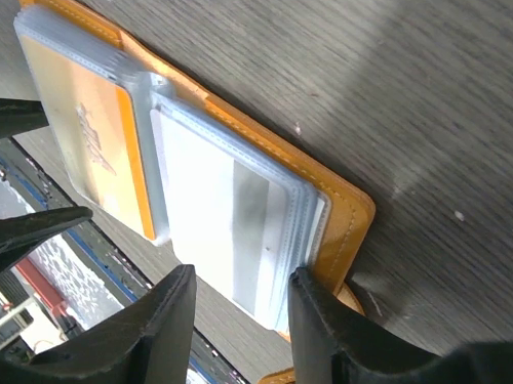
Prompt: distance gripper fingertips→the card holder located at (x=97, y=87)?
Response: The fingertips are 3.1 inches from the card holder located at (x=97, y=87).

